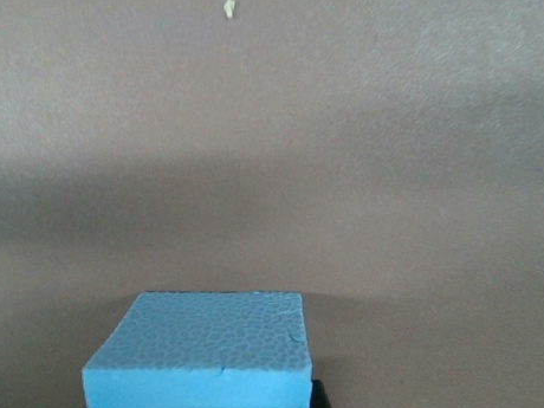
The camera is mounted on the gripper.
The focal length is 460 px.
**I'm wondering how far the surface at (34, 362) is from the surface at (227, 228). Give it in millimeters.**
Around 94mm, point to point.

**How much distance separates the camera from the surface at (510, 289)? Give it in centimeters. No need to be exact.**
It's roughly 16cm from the lens.

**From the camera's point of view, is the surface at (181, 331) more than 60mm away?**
yes

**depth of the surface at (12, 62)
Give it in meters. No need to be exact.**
I'd estimate 0.15m.

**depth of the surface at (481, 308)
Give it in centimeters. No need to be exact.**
Depth: 17cm.

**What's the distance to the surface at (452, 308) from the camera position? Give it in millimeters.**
166mm, roughly.

